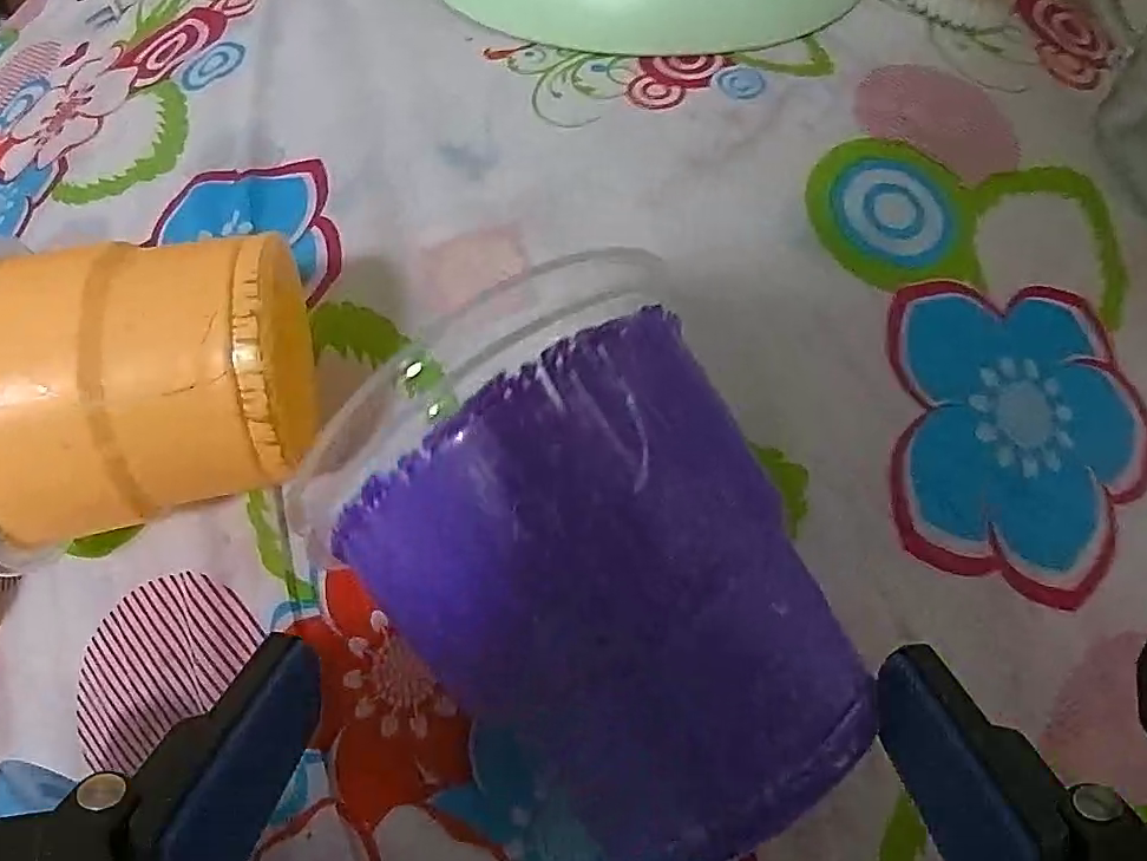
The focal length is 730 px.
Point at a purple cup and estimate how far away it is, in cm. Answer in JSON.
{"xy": [543, 487], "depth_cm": 9.1}
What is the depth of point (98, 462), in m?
0.114
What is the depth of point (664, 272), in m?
0.179
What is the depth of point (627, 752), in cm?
9.4
